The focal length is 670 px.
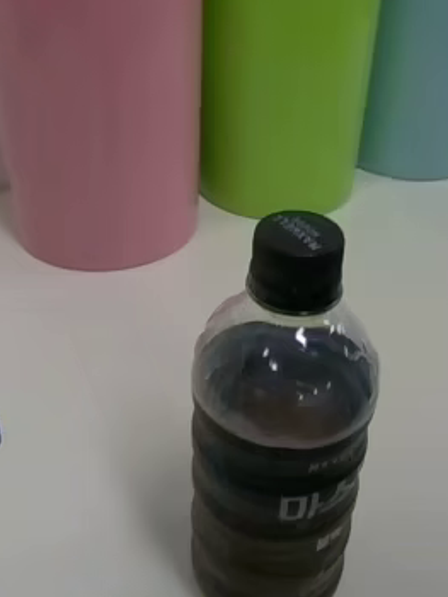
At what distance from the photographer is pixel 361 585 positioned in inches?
12.29

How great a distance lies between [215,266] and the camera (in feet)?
1.71

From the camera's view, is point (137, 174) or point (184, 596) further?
point (137, 174)

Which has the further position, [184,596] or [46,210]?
[46,210]

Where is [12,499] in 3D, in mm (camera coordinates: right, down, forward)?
(-105, 99, 351)

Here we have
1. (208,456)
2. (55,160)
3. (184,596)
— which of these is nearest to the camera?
(208,456)

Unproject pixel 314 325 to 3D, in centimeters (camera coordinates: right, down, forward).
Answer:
(3.0, 0.9, 22.3)

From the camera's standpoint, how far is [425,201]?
60.9cm

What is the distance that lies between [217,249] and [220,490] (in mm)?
308

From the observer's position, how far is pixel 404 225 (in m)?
0.57

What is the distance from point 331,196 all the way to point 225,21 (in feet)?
0.59

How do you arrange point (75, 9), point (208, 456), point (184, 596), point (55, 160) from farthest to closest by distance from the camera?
point (55, 160) > point (75, 9) > point (184, 596) > point (208, 456)

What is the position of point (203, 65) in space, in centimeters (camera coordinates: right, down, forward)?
(-1.7, -18.8, 52.1)

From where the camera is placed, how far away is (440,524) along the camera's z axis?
1.101 feet

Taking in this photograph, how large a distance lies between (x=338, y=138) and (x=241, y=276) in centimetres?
14.6

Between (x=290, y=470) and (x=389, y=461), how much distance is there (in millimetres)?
149

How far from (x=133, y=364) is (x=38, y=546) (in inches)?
5.12

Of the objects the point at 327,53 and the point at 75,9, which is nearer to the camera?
the point at 75,9

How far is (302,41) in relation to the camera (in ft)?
1.57

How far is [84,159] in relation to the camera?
0.46m

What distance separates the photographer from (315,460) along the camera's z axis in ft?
0.77

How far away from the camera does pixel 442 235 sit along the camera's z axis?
1.829 feet

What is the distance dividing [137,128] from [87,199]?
0.06 metres
